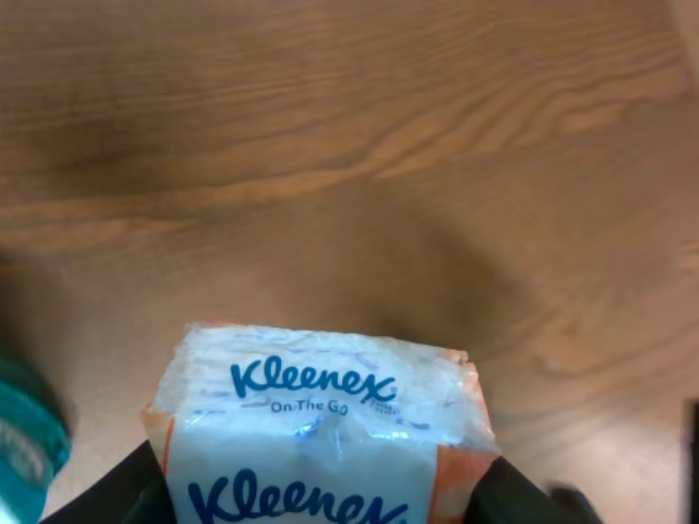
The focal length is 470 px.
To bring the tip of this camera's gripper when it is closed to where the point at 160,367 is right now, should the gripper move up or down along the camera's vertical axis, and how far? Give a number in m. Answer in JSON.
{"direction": "down", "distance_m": 0.029}

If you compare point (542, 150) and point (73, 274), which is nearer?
point (73, 274)

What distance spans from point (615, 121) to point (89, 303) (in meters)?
0.53

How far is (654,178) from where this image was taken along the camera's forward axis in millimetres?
538

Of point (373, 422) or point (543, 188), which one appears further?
point (543, 188)

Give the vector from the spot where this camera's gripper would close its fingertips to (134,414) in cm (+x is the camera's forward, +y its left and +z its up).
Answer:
(16.9, 11.6, -5.5)

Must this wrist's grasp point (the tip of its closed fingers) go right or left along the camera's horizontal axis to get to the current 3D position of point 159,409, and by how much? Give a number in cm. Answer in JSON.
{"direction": "left", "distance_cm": 1.8}

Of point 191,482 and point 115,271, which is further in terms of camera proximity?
point 115,271

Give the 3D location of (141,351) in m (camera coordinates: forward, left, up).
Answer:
(0.271, 0.123, -0.053)

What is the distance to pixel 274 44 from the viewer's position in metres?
0.34

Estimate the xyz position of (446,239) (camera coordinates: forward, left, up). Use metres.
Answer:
(0.390, -0.077, 0.018)

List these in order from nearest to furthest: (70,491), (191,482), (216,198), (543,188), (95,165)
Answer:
(191,482) → (70,491) → (95,165) → (216,198) → (543,188)

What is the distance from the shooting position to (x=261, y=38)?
0.34 metres

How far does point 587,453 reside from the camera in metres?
0.43

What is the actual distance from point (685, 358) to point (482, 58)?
0.37m

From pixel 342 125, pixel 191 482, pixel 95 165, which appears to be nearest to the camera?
pixel 191 482

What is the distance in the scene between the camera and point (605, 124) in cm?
51.2

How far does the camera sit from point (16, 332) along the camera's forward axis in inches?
9.52

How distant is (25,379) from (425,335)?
0.27 m

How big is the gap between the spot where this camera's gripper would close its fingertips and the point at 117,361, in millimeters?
212

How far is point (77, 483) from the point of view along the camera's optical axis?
24.5cm

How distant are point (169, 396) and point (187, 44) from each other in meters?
0.31

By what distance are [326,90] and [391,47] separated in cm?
7.9

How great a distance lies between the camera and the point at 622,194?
508 mm

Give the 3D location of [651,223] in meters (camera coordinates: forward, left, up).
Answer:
(0.523, -0.317, 0.041)

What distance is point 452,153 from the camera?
407 millimetres

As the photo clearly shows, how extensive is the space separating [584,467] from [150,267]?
0.39 metres
